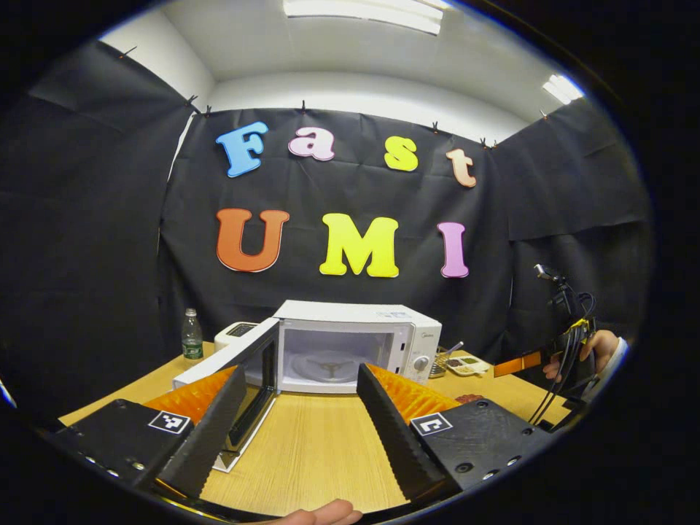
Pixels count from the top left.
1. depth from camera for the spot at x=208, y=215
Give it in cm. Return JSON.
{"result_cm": 82.0}
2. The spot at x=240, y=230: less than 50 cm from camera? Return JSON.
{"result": false}
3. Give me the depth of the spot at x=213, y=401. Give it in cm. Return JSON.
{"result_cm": 7.7}
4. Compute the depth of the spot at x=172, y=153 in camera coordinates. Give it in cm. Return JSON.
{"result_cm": 69.6}
